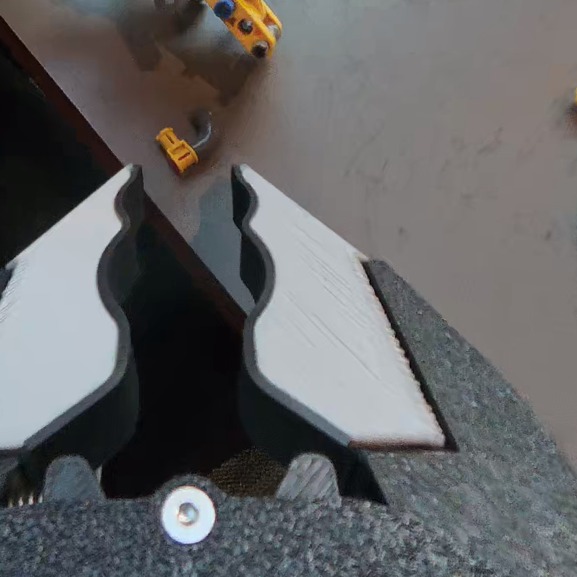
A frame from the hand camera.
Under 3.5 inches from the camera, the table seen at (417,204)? no
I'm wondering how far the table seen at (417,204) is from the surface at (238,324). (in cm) Around 7.9 centimeters, point to point.
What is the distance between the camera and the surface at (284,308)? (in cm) Roughly 8.8 centimeters from the viewpoint.
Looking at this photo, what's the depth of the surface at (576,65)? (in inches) About 8.2 inches from the camera.
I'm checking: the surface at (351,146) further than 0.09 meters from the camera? yes
